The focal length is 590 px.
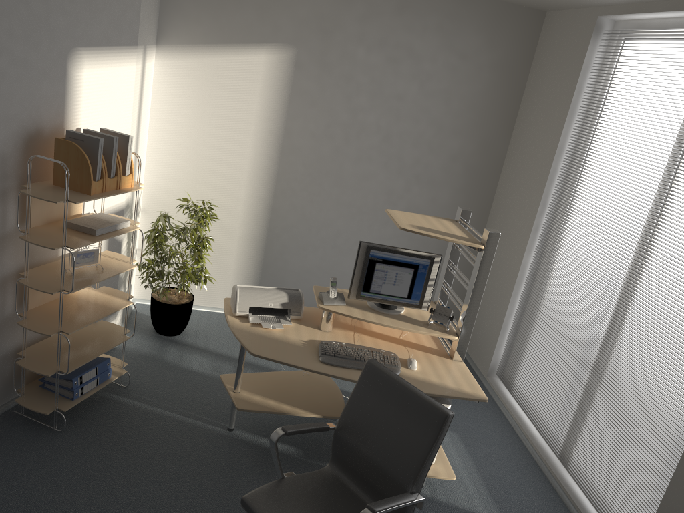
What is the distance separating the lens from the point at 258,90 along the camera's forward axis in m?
4.70

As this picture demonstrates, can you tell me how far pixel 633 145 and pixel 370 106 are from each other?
2022 millimetres

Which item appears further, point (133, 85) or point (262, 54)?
point (262, 54)

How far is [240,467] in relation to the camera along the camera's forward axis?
3431mm

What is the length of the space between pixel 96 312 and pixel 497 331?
3.10 meters

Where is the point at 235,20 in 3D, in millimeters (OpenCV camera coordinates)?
(-810, -1796, 4506)

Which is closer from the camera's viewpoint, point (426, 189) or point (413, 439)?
point (413, 439)

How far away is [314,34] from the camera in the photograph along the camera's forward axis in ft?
15.2

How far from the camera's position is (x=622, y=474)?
3362 mm

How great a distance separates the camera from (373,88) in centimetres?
483

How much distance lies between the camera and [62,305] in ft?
10.5

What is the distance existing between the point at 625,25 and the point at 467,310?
228 centimetres

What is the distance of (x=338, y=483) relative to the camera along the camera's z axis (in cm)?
272

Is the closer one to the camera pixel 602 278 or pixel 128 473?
pixel 128 473

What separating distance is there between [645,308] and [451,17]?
2733mm

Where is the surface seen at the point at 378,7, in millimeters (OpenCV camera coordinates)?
(284, -1942, 4624)

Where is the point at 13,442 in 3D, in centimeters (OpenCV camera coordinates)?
(-181, 102, 326)

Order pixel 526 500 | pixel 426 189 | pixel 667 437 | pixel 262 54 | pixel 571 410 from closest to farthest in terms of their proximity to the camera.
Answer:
pixel 667 437 < pixel 526 500 < pixel 571 410 < pixel 262 54 < pixel 426 189

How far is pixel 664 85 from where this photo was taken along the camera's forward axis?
3.63m

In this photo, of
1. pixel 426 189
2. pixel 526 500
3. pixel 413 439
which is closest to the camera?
pixel 413 439

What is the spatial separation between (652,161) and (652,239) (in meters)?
0.46

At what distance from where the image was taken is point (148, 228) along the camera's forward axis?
4.95 m

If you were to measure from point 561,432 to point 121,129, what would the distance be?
352 cm
